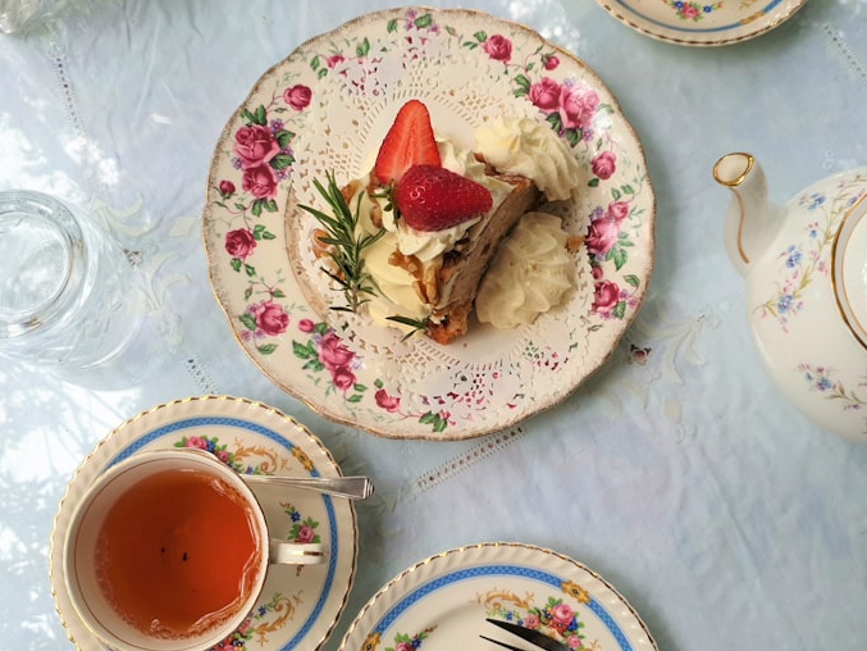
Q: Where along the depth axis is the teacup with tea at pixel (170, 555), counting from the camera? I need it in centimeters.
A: 44.4 centimeters from the camera.
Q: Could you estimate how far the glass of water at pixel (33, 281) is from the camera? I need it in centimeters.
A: It's 48.8 centimeters away.
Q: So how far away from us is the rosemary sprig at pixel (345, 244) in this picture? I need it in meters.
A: Around 0.457 meters.
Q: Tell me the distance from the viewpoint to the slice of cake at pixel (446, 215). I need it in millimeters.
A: Roughly 438 millimeters from the viewpoint.
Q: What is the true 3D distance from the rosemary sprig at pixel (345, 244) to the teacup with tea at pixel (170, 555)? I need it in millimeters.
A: Approximately 158 millimeters.
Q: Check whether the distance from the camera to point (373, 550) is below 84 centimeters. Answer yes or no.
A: Yes
